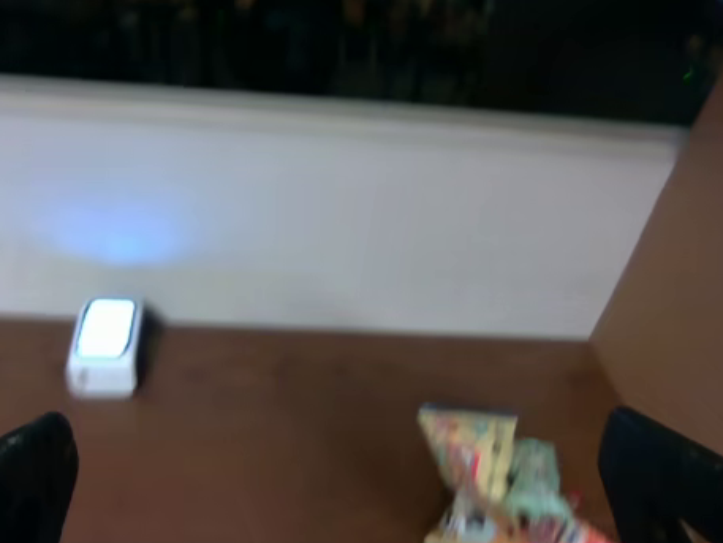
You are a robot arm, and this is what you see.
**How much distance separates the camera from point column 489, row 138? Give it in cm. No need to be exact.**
Roughly 68 centimetres from the viewpoint.

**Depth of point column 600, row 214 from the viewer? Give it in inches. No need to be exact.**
31 inches or so.

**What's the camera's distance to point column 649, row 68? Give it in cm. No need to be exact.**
Close to 70 centimetres.

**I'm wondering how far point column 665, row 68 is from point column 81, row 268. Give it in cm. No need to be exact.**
Best guess: 87 centimetres.

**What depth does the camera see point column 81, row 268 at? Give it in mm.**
Roughly 753 millimetres from the viewpoint.

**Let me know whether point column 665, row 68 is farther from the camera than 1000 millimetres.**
No.

